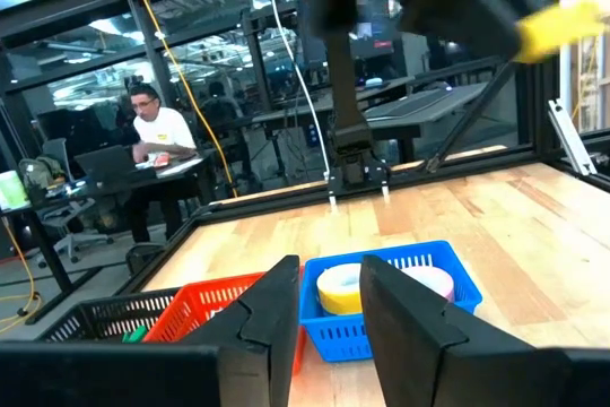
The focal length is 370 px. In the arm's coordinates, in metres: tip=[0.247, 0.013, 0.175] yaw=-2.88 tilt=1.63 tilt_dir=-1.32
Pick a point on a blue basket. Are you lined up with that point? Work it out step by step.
Blue basket: at (461, 291)
Spot straight below the gripper: below the picture
Error right in the picture ≈ 0.110 m
Error up in the picture ≈ 0.190 m
Picture right, in the arm's axes = (cos(yaw), sin(yaw)) = (cos(-2.88), sin(-2.88)) = (-0.966, -0.259)
Picture up, in the arm's axes = (-sin(yaw), cos(yaw)) = (0.259, -0.966)
Move = error right × picture right + error up × picture up = 0.110 × (-0.966, -0.259) + 0.190 × (0.259, -0.966) = (-0.057, -0.212) m
Target = tip + move = (0.247, 0.013) + (-0.057, -0.212) = (0.190, -0.199) m
Distance to move = √((-0.057)² + (-0.212)²) = 0.220 m
Lined up (within 0.02 m)? 0.220 ≥ 0.02, so no
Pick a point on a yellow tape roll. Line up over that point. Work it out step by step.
Yellow tape roll: at (342, 287)
Spot straight below the gripper: below the picture
Error right in the picture ≈ 0.008 m
Error up in the picture ≈ 0.222 m
Picture right, in the arm's axes = (cos(yaw), sin(yaw)) = (cos(-2.88), sin(-2.88)) = (-0.966, -0.259)
Picture up, in the arm's axes = (-sin(yaw), cos(yaw)) = (0.259, -0.966)
Move = error right × picture right + error up × picture up = 0.008 × (-0.966, -0.259) + 0.222 × (0.259, -0.966) = (0.050, -0.217) m
Target = tip + move = (0.247, 0.013) + (0.050, -0.217) = (0.297, -0.204) m
Distance to move = √(0.050² + (-0.217)²) = 0.223 m
Lined up before moving (within 0.02 m)? 0.223 ≥ 0.02, so no
